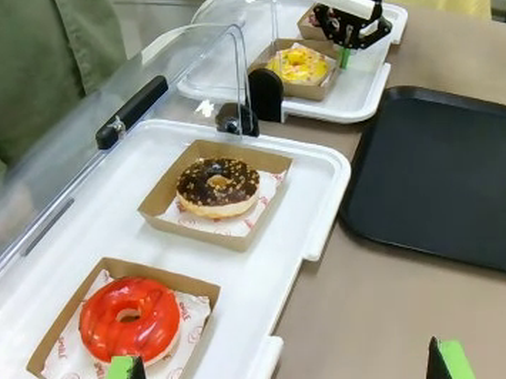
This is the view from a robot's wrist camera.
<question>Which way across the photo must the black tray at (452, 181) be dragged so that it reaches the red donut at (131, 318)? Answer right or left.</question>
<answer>left</answer>
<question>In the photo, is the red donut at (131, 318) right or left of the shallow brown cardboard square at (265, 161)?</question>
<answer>left</answer>
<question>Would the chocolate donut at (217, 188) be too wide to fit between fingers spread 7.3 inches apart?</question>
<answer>no</answer>
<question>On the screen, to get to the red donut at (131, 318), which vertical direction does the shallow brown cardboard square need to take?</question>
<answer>down</answer>
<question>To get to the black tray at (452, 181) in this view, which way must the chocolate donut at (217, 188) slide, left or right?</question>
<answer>right</answer>
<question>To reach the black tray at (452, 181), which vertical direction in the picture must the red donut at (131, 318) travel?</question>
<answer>up</answer>
